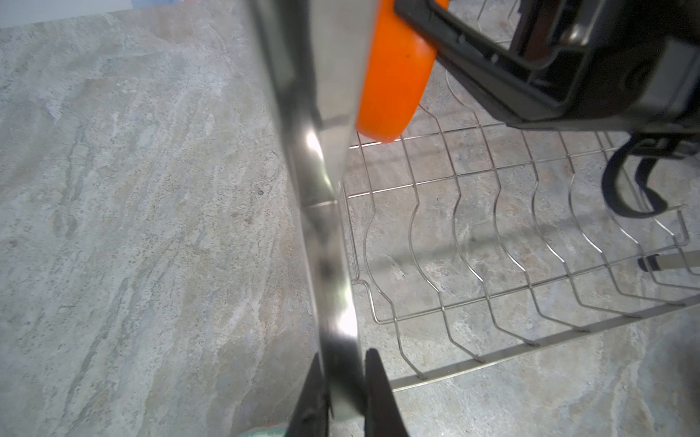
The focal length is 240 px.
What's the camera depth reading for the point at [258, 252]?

around 213 millimeters

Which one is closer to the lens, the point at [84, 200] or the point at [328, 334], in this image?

the point at [328, 334]

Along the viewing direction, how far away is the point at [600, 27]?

around 86 millimeters

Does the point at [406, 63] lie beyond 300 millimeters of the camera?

no

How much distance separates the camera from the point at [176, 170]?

around 223 millimeters

